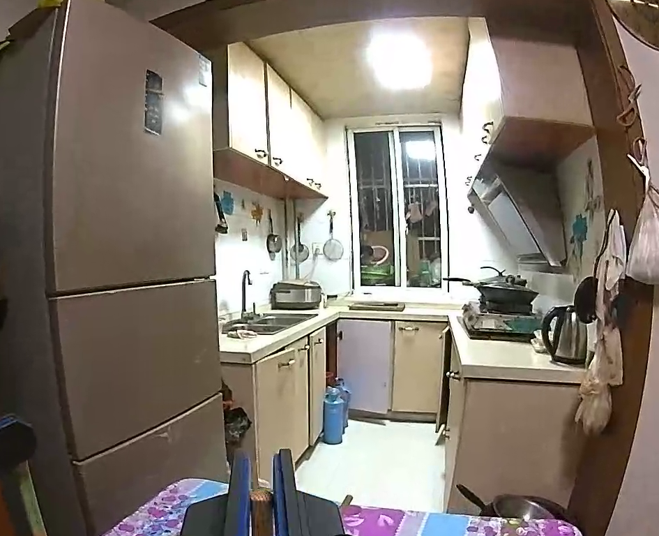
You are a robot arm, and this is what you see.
<question>How far would I have to move to get from pixel [15, 203] to pixel [585, 422] in a straight line in feet? Leave out the unit.</question>
<answer>5.5</answer>
<question>Quick one: depth of pixel [369, 156] in feet? Leave out the unit.</question>
<answer>11.4</answer>
<question>Could you tell me how far apart pixel [412, 45] and pixel [314, 186] really are in feet? Leave out the unit.</question>
<answer>4.1</answer>
<question>Estimate how far pixel [4, 227] lies from pixel [369, 156] in the physical scene. (Unit: feet) Leave out the unit.</question>
<answer>9.8</answer>
<question>Depth of pixel [256, 90] from the viewer in feet? Leave out the unit.</question>
<answer>7.0</answer>
<question>What depth does the camera see pixel [314, 186] at in feet? Leave out the unit.</question>
<answer>9.9</answer>
